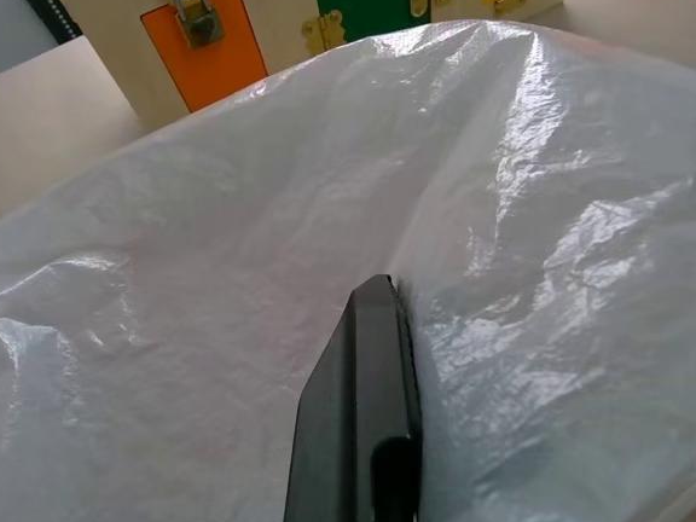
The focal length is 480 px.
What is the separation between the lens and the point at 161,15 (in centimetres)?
23.2

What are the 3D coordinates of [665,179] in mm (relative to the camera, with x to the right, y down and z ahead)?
(53, -14, 78)

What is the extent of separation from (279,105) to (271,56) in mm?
149

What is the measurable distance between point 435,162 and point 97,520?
0.111 meters

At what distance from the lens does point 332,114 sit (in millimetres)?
136

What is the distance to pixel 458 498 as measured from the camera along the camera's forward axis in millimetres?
62

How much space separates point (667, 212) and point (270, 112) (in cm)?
10.5

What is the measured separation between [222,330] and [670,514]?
0.097m

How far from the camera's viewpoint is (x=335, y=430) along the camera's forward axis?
0.064 m

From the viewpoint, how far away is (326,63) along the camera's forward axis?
0.140 metres

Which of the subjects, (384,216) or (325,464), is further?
(384,216)

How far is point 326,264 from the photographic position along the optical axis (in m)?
0.128

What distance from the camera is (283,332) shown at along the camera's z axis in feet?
0.400

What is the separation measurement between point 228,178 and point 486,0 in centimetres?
24.5

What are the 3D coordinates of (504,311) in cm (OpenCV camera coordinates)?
(2.4, 0.8, 7.4)

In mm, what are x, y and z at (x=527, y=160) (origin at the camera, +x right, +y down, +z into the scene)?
(35, -19, 91)

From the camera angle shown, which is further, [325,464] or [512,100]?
[512,100]

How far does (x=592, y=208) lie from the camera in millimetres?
80

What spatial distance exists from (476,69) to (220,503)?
118 millimetres

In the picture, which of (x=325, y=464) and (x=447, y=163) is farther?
(x=447, y=163)

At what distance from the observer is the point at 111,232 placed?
0.455 ft
